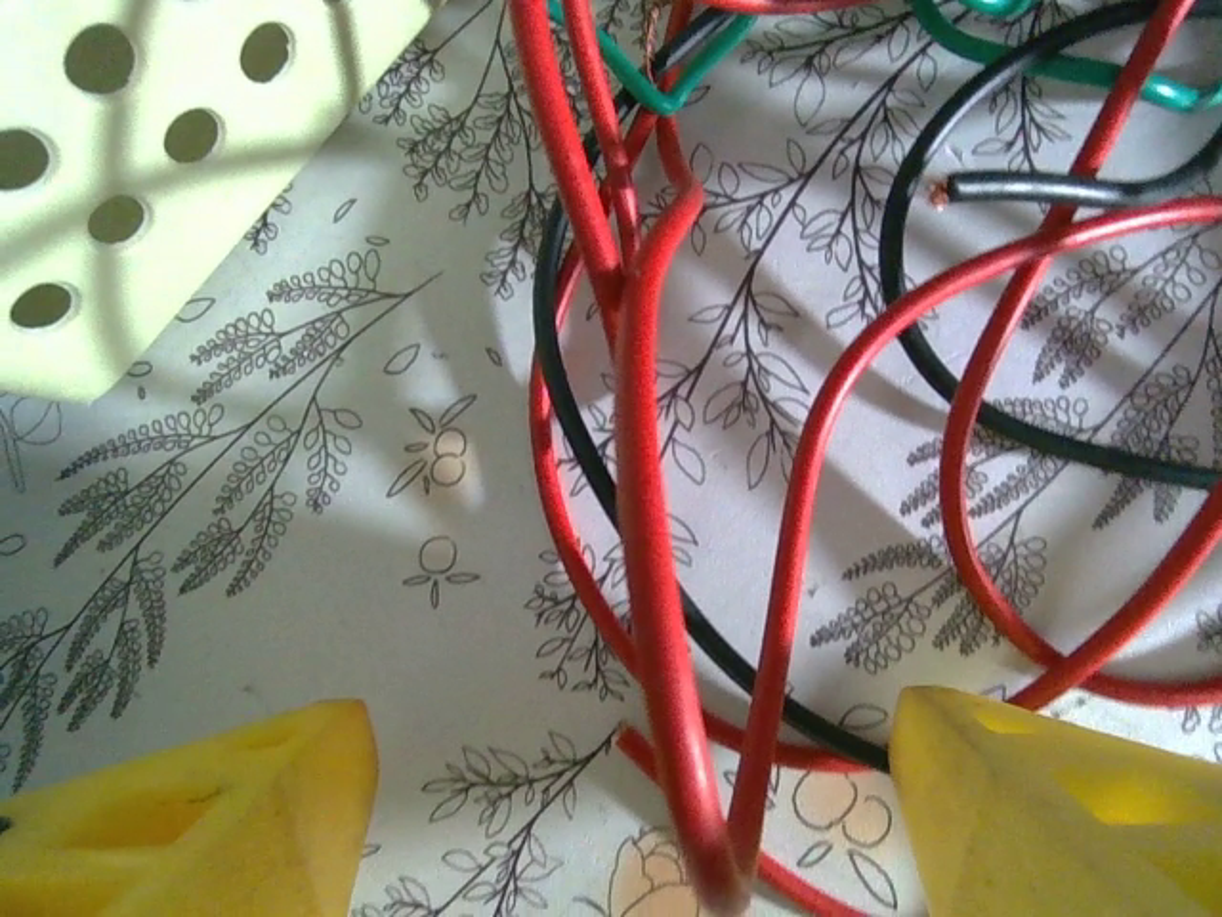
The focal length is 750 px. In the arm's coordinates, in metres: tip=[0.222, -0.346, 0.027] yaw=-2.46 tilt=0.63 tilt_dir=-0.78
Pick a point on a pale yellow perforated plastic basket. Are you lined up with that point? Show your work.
Pale yellow perforated plastic basket: pixel (159, 119)
Going straight down, the gripper lands at: (638, 717)
Error right in the image ~ -0.056 m
Error up in the image ~ 0.076 m
Image right, in the arm's axes = (cos(yaw), sin(yaw)) = (cos(-2.46), sin(-2.46)) = (-0.777, -0.630)
Image up, in the arm's axes = (-sin(yaw), cos(yaw)) = (0.630, -0.777)
Move = error right * image right + error up * image up = -0.056 * (-0.777, -0.630) + 0.076 * (0.630, -0.777) = (0.091, -0.024) m
New position = tip + move = (0.222, -0.346) + (0.091, -0.024) = (0.313, -0.370) m
Distance to move = sqrt(0.091**2 + (-0.024)**2) = 0.094 m
Lined up (within 0.02 m)? 0.094 >= 0.02, so no
